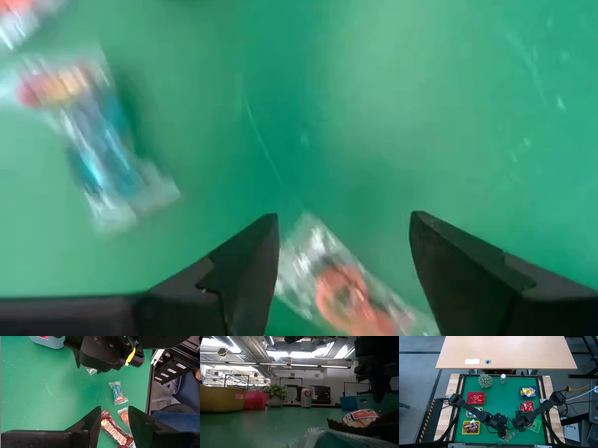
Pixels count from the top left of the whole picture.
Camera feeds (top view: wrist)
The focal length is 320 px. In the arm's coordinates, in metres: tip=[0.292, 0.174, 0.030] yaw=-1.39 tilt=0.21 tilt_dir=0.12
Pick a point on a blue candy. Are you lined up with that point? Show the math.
Blue candy: at (97, 143)
Spot straight below the gripper: (339, 203)
Gap right in the picture ≈ -0.094 m
Gap up in the picture ≈ 0.027 m
Picture right, in the arm's axes = (cos(yaw), sin(yaw)) = (cos(-1.39), sin(-1.39)) = (0.180, -0.984)
Picture up, in the arm's axes = (-sin(yaw), cos(yaw)) = (0.984, 0.180)
Move = gap right * picture right + gap up * picture up = -0.094 * (0.180, -0.984) + 0.027 * (0.984, 0.180) = (0.010, 0.097) m
Goal = tip + move = (0.292, 0.174) + (0.010, 0.097) = (0.302, 0.271) m
Distance to move = sqrt(0.010^2 + 0.097^2) = 0.098 m
Lined up (within 0.02 m)? 0.098 >= 0.02, so no
